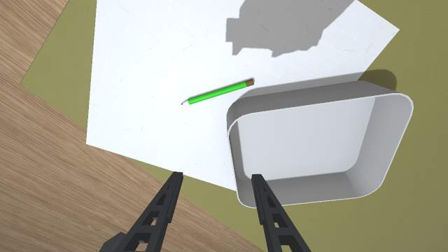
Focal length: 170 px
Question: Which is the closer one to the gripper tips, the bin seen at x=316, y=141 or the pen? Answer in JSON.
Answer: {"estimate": "pen"}

